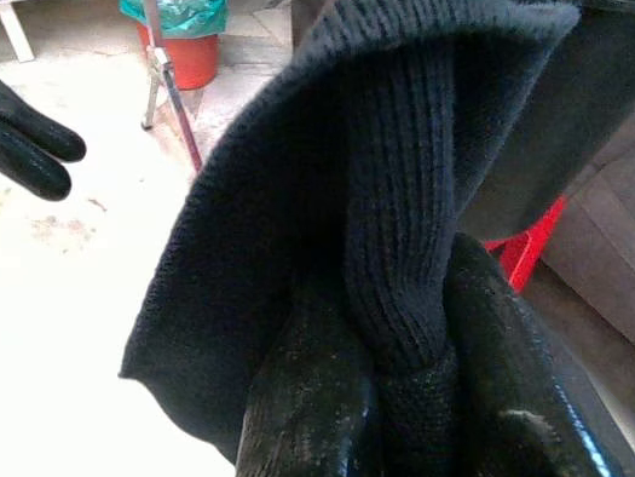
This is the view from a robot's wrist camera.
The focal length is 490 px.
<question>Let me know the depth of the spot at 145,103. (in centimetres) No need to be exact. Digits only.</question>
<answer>121</answer>
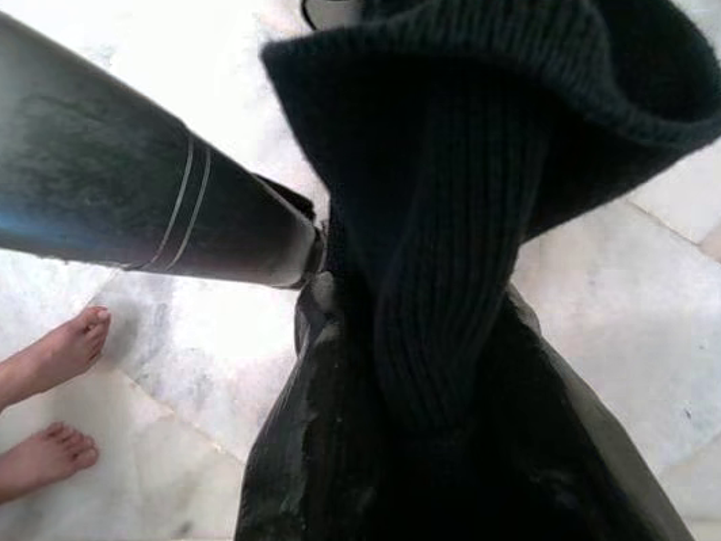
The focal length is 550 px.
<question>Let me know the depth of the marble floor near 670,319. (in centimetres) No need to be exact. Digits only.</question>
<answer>70</answer>
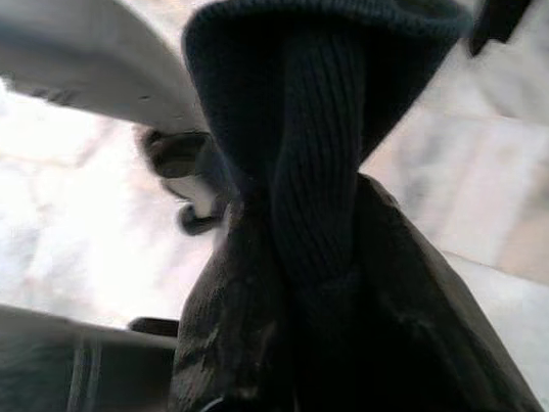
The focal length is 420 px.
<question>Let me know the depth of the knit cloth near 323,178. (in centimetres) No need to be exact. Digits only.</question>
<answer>6</answer>
